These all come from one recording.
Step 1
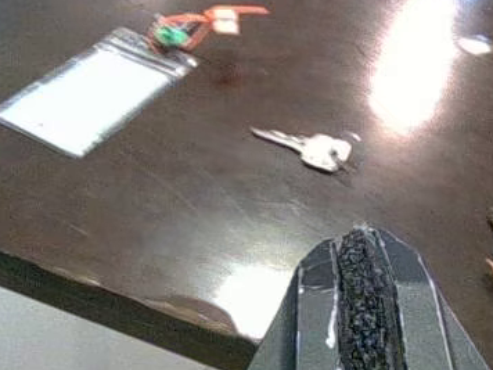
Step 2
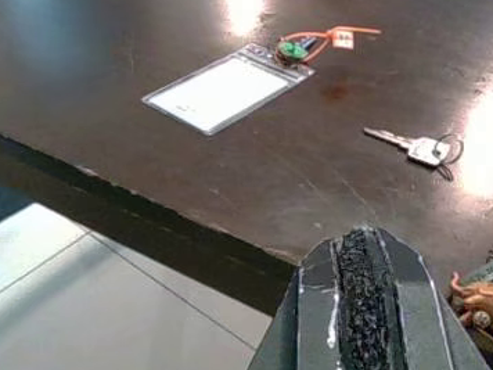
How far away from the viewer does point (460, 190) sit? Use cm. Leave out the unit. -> 30.0
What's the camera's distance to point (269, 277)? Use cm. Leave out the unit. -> 27.4
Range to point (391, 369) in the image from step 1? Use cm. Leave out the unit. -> 7.0
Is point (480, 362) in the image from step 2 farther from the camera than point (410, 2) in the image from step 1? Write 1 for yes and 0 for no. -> 0
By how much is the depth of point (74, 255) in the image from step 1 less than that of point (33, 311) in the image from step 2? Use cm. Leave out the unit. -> 85.6
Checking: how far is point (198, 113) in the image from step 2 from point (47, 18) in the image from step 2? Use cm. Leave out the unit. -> 19.3
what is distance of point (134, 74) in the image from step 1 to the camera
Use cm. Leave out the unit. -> 35.2
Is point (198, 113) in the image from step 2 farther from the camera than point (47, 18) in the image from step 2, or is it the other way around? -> point (47, 18) in the image from step 2
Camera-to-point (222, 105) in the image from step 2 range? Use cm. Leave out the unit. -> 36.8
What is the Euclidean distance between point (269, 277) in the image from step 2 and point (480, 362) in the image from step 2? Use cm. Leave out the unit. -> 20.6
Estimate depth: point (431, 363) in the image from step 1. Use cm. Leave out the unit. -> 6.9
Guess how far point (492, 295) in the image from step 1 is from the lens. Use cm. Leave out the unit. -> 23.8
